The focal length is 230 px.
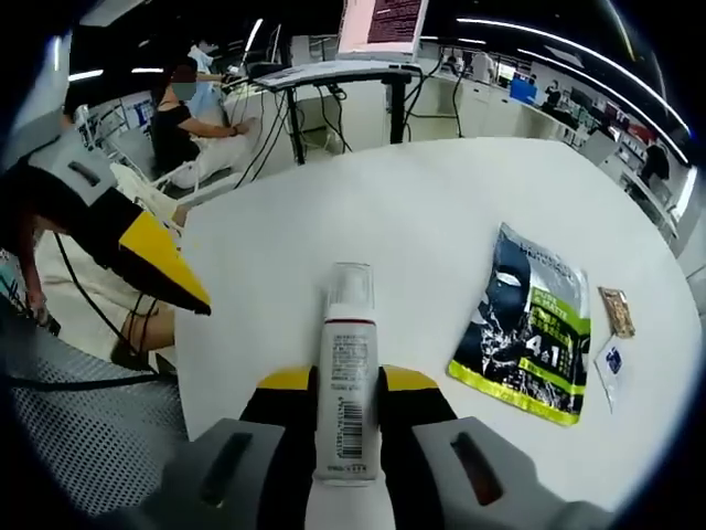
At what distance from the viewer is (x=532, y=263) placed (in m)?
0.162

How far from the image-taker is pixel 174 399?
0.109 meters

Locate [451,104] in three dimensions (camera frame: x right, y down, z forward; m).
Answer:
(1.457, -2.313, 2.529)

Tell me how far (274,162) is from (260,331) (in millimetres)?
1508

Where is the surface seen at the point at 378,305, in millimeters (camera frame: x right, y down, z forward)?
(19, 27, 153)

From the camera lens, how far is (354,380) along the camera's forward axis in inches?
3.70

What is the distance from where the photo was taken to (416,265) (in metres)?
0.173

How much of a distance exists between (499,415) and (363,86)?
1.822m

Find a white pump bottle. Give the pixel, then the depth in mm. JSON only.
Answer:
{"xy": [348, 380], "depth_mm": 94}

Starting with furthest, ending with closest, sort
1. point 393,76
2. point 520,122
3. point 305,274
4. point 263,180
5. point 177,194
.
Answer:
point 520,122 > point 177,194 > point 393,76 > point 263,180 > point 305,274

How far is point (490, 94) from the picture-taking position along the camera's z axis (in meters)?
1.592

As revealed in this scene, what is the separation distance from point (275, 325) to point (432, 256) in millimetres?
129

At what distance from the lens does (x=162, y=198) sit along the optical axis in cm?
42.1

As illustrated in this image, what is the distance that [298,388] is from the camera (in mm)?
82

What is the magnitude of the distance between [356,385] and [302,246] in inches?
5.07

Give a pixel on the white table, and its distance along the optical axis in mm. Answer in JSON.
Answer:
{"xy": [441, 210], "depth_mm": 216}

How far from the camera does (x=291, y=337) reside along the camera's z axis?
0.141 m

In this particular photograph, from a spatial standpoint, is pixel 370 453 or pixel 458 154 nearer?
pixel 370 453

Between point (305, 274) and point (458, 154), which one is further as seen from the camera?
point (458, 154)
